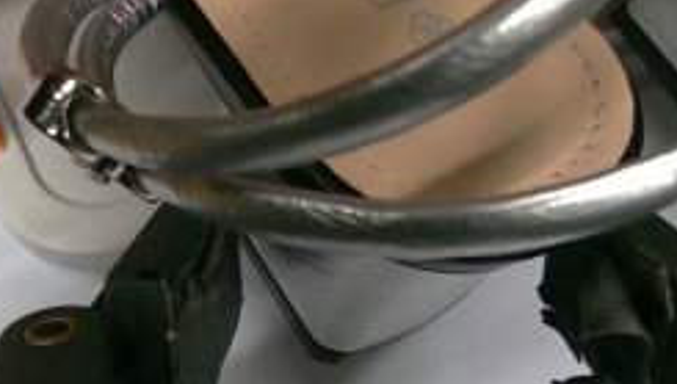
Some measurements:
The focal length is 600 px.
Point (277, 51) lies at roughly 0.076 m from the camera.
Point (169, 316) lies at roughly 0.068 m from the camera.
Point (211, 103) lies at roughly 0.134 m from the camera.
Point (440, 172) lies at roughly 0.068 m from the camera.
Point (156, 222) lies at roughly 0.081 m from the camera.
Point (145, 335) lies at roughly 0.068 m from the camera.
